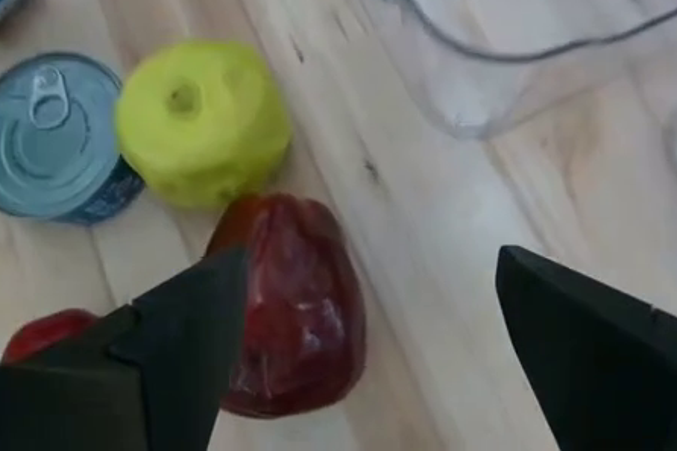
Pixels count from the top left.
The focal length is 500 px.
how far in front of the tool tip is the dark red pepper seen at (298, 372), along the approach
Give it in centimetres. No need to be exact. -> roughly 4 centimetres
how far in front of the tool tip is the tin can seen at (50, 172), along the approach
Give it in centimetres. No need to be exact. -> roughly 13 centimetres
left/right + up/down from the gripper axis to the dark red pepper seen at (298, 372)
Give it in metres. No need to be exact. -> left 0.02 metres, down 0.07 metres
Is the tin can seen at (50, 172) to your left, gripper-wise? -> yes
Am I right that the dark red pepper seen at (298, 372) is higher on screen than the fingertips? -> no
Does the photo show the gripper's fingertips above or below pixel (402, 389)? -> above
